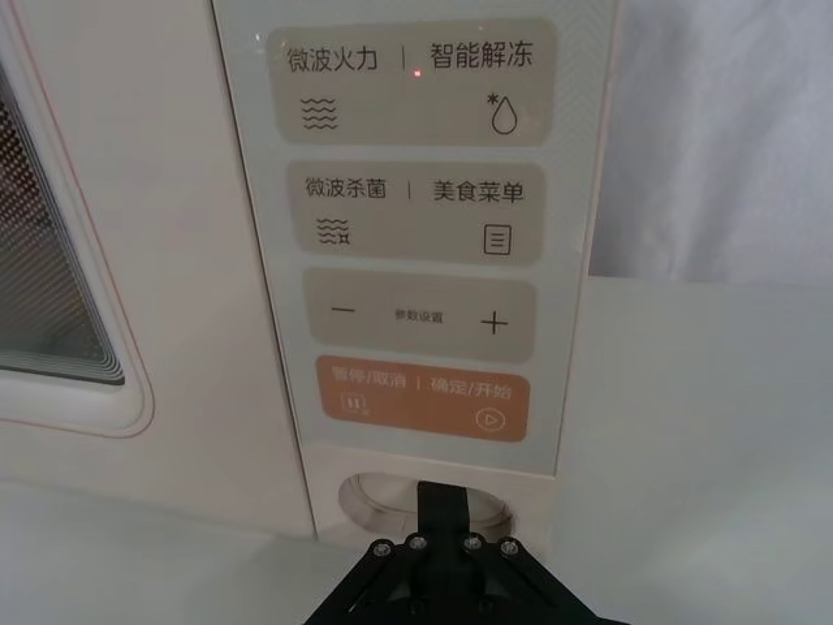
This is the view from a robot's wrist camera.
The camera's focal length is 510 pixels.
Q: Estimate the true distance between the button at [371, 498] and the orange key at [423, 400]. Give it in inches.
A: about 2 inches
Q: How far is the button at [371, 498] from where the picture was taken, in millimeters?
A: about 167 millimeters
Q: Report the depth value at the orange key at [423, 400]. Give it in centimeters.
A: about 14 centimeters
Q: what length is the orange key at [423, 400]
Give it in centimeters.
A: about 6 centimeters
